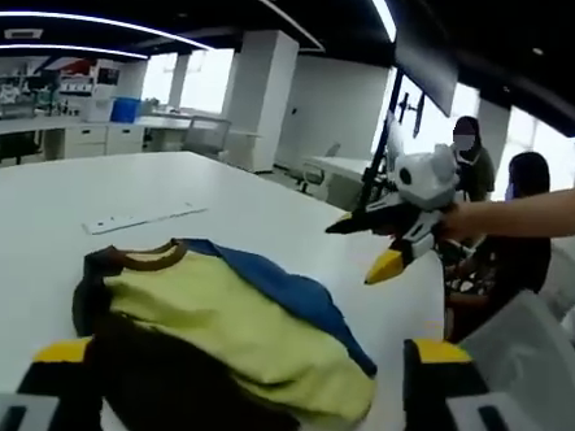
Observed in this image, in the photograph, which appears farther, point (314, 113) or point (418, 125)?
point (314, 113)

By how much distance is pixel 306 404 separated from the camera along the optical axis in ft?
0.647

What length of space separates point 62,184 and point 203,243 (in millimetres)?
460

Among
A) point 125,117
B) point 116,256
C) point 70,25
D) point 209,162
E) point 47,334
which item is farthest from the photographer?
point 70,25

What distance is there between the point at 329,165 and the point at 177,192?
6.269ft

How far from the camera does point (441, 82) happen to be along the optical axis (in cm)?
95.6

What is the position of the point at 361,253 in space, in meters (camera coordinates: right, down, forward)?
(0.178, 0.089, 0.632)

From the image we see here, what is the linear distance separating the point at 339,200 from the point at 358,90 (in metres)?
3.218

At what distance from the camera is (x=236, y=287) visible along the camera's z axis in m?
0.373

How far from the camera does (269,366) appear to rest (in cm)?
22.7

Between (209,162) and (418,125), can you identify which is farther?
(418,125)

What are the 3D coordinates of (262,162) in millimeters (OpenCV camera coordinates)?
(-433, -951, 4877)

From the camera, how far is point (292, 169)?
17.672ft

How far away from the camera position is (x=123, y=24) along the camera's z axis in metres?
3.477

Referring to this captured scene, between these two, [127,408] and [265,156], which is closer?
[127,408]

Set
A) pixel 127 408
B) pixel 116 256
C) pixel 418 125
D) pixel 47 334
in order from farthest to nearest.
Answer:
pixel 418 125 > pixel 116 256 > pixel 47 334 > pixel 127 408

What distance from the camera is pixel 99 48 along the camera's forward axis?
4.645 m

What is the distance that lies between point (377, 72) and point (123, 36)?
571.7 centimetres

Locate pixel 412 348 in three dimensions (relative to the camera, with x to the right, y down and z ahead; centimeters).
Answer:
(5.2, 5.2, 9.3)

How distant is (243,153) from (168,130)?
151.3cm

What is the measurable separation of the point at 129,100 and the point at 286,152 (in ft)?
12.197

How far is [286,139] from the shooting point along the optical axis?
555.2 cm

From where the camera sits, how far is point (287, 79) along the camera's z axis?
461.6 cm
